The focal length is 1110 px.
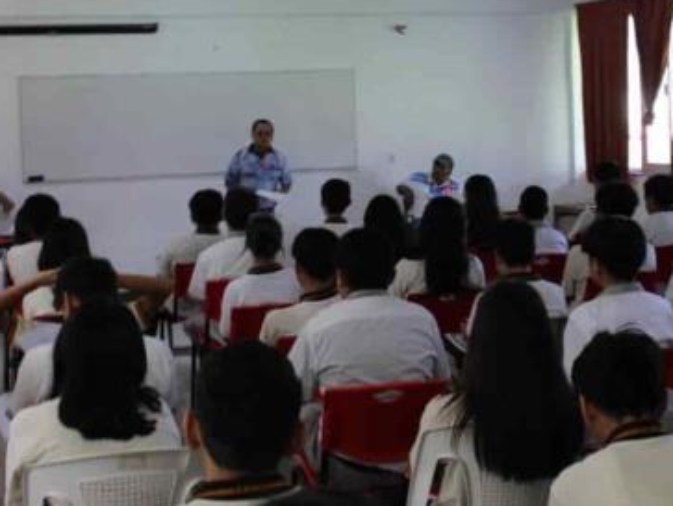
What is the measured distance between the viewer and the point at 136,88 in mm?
9963

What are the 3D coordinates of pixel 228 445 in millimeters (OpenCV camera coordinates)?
(-180, 324, 1913)

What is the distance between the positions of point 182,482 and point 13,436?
457 millimetres

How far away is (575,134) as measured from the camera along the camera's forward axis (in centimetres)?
1148

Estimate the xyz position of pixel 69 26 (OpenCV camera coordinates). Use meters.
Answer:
(-2.32, -1.97, 9.68)

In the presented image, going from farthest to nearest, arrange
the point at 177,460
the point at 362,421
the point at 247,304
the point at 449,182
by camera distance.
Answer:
1. the point at 449,182
2. the point at 247,304
3. the point at 362,421
4. the point at 177,460

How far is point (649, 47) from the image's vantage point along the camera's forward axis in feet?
33.2

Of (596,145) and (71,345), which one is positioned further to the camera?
(596,145)

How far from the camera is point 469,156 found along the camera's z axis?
438 inches

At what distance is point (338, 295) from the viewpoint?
4158 millimetres

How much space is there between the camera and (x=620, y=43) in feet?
34.8

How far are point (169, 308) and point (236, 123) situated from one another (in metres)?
4.40

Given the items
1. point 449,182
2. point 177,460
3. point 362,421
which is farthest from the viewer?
point 449,182

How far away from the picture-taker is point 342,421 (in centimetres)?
312

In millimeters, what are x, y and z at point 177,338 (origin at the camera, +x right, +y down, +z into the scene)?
(-1071, 569, 7607)

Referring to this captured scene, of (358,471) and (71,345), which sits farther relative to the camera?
(358,471)

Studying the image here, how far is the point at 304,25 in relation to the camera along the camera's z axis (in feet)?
34.1

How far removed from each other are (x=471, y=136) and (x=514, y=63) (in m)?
0.89

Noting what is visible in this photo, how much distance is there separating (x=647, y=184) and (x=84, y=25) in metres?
5.48

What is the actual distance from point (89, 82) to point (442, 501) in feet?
25.9

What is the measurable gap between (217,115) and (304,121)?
830 mm

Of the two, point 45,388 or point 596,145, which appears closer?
point 45,388

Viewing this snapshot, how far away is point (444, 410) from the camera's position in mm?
2576
